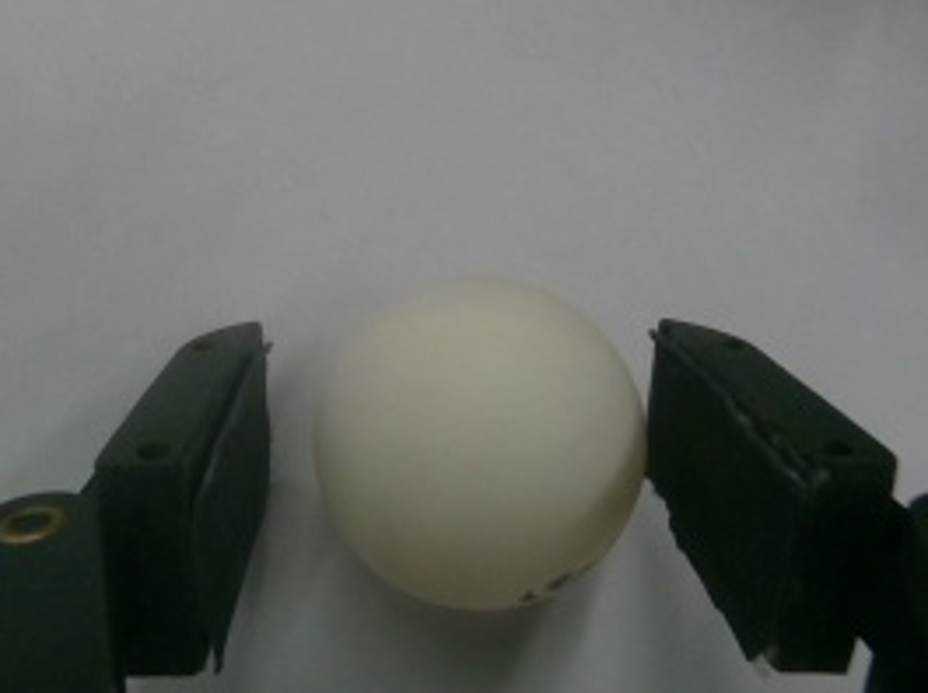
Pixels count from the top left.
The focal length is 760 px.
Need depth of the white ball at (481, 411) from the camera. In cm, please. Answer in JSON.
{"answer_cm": 8.4}
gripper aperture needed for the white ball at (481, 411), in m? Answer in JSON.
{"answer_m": 0.038}
